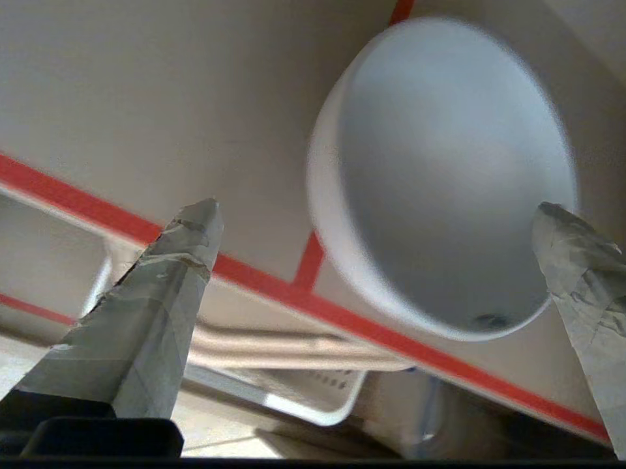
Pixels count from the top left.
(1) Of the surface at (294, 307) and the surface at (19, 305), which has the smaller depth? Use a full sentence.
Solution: Of the surface at (294, 307) and the surface at (19, 305), nearest the camera position is the surface at (294, 307).
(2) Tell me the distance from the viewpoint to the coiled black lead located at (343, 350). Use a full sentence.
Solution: I can't answer that: there isn't a coiled black lead in the photo.
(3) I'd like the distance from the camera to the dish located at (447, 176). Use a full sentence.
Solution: The range from the camera to the dish located at (447, 176) is 194 millimetres.
